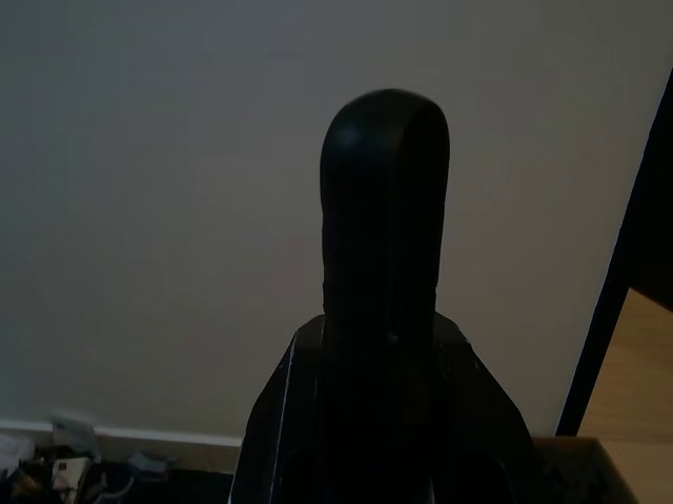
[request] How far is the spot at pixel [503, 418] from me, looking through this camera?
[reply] 6.4 centimeters.
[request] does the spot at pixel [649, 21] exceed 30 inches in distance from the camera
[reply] nope
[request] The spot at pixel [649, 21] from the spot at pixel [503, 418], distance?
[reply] ~49.1 centimeters
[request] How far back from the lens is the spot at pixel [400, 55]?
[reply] Roughly 43.9 centimeters from the viewpoint.
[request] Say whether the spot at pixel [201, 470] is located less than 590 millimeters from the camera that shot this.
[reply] nope
